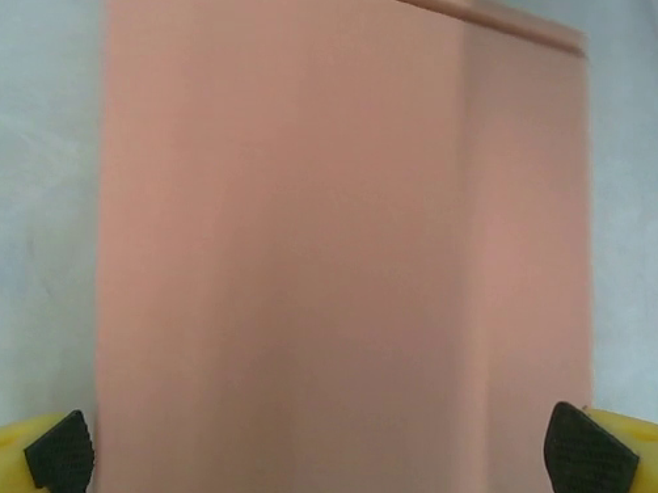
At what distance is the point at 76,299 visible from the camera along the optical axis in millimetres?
127

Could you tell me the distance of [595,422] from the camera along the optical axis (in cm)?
8.2

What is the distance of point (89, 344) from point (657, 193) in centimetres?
25.8

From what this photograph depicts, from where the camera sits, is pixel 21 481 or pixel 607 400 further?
pixel 607 400

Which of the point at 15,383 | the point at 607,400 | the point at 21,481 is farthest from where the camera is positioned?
the point at 607,400

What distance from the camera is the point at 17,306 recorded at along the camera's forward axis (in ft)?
0.397

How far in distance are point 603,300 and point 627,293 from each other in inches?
0.69

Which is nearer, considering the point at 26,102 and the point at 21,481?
the point at 21,481

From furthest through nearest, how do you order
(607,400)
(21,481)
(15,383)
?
(607,400), (15,383), (21,481)

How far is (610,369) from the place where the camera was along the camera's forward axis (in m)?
0.230

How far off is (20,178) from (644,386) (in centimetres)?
26.5

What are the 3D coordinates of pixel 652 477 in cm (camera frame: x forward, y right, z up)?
(6.8, 4.2, -3.0)

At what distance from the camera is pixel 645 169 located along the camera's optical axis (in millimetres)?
249

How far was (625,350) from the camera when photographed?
23.7 cm

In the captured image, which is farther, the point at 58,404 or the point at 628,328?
the point at 628,328

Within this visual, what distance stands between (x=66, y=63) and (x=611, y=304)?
0.231 meters

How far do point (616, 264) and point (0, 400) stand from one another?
0.240 metres

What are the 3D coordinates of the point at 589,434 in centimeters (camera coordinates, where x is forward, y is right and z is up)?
(8.1, 4.1, -2.9)

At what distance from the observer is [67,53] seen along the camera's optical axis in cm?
12.8

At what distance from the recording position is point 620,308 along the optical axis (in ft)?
0.773

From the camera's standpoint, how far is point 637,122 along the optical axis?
0.247m

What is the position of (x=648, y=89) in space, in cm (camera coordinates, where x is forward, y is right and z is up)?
(25.3, 15.5, 7.6)

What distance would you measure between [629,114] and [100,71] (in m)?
0.231
